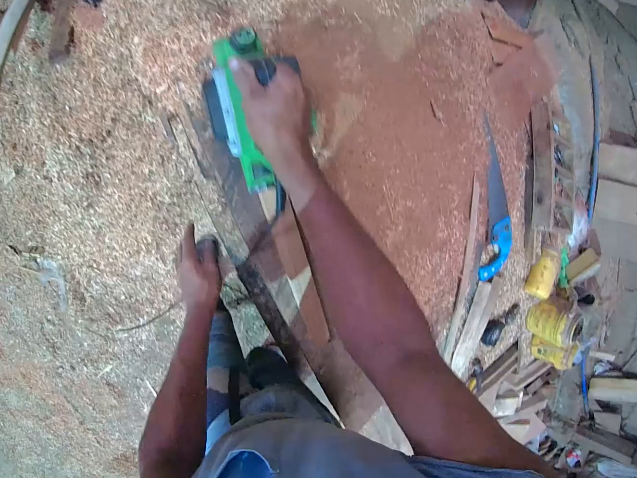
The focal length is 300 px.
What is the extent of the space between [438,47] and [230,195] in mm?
551

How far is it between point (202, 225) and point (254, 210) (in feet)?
2.36

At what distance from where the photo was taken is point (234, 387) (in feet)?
1.82

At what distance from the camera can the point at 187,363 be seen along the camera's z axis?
0.35 meters

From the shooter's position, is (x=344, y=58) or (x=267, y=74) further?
(x=344, y=58)

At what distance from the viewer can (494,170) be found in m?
0.62

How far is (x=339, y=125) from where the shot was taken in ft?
1.69

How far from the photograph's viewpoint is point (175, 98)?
463 mm

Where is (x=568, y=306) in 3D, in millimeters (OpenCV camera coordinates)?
(858, 218, 714)

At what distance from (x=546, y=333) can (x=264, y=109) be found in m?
1.07

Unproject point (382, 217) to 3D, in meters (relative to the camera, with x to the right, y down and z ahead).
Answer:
(0.126, -0.042, 0.568)

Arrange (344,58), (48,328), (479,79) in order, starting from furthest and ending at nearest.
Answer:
(48,328) → (479,79) → (344,58)

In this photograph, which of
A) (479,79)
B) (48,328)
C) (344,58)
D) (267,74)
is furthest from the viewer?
(48,328)

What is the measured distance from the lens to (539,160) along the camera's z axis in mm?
642

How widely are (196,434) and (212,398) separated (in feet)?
0.72

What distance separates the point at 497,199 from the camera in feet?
2.12

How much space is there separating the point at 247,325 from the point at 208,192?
685 millimetres

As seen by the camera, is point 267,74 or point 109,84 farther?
point 109,84

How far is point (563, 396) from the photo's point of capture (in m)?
1.19

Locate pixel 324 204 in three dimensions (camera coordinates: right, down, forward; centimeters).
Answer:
(0.7, -3.6, 30.8)

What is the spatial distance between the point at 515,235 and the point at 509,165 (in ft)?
0.65

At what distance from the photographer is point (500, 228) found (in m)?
0.67

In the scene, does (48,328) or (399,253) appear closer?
(399,253)
